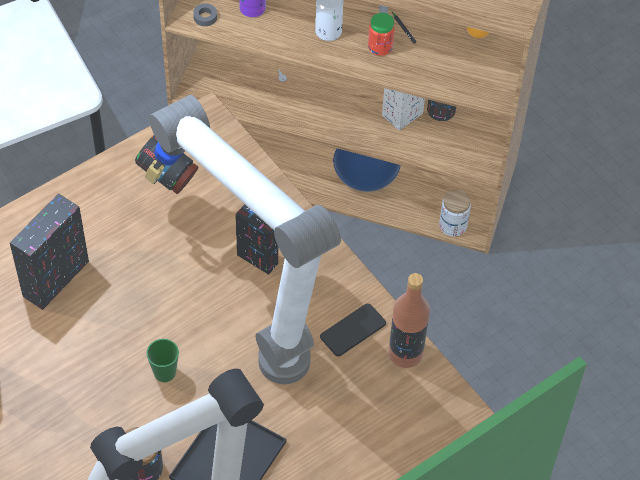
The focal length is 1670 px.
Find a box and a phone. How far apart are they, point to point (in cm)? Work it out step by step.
Box: pixel (50, 251), depth ≈ 354.1 cm
Phone: pixel (353, 329), depth ≈ 363.9 cm
Gap across the image ≈ 66.9 cm
Depth gap = 363.9 - 354.1 = 9.8 cm
Total distance = √(gap across the image² + depth gap²) = √(66.9² + 9.8²) = 67.6 cm
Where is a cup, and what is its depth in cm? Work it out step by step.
Location: (163, 359)
Edge pixels: (162, 339), (162, 381)
Size in pixels = 381 - 339 = 42 px
Real size ≈ 9.0 cm
Depth = focal length · real size / size in pixels = 1670 · 9.0 / 42 = 357.9 cm
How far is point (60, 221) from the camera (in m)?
3.524
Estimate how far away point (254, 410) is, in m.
2.808
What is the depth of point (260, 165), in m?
3.886
